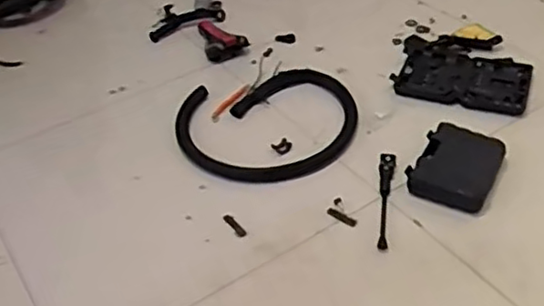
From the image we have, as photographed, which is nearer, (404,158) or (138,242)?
(138,242)

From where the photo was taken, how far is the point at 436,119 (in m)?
1.762

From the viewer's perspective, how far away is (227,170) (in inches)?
65.68

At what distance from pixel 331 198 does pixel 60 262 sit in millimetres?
625

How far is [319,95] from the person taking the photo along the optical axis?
1.888 meters

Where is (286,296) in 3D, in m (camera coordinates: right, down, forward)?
(0.031, 0.299, 1.377)

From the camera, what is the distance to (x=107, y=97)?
6.221 feet

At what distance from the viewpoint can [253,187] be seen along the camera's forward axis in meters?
1.615

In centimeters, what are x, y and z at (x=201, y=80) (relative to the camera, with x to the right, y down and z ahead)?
(-20.8, -21.6, 195.2)

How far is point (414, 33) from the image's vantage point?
85.25 inches

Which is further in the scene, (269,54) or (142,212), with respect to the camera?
(269,54)

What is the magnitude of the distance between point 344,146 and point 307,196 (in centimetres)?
21.9

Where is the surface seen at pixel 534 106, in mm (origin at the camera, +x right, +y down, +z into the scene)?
(741, -132, 1818)

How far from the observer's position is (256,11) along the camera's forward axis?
7.670 ft

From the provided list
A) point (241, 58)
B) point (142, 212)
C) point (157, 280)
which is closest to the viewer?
point (157, 280)

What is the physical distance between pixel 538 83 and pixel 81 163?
130.4 cm

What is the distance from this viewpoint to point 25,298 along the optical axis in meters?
1.364

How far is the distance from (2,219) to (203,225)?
1.508 feet

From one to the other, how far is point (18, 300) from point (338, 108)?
0.945 m

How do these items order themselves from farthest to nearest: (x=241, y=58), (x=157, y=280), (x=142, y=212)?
(x=241, y=58), (x=142, y=212), (x=157, y=280)

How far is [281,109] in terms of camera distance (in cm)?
186.7

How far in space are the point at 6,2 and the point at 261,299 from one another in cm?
133.5
